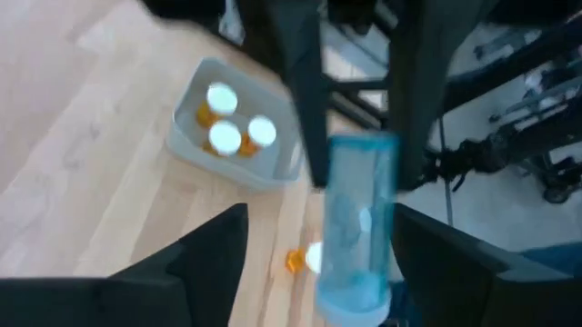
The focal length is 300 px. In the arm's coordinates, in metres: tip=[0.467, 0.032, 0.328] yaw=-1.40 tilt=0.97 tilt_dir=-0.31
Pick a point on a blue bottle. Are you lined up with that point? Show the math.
Blue bottle: at (357, 226)
Spot straight below the gripper: (320, 217)
Offset right in the picture ≈ 0.001 m
Offset up in the picture ≈ -0.007 m
Picture right, in the arm's axes = (cos(yaw), sin(yaw)) = (cos(-1.40), sin(-1.40)) = (0.170, -0.985)
Picture up, in the arm's axes = (-sin(yaw), cos(yaw)) = (0.985, 0.170)
Move = offset right · picture right + offset up · picture up = 0.001 · (0.170, -0.985) + (-0.007) · (0.985, 0.170) = (-0.007, -0.002) m
Target = tip + move = (0.467, 0.032) + (-0.007, -0.002) = (0.460, 0.030) m
Distance to move = √((-0.007)² + (-0.002)²) = 0.007 m
Lined up (within 0.02 m)? 0.007 < 0.02, so yes
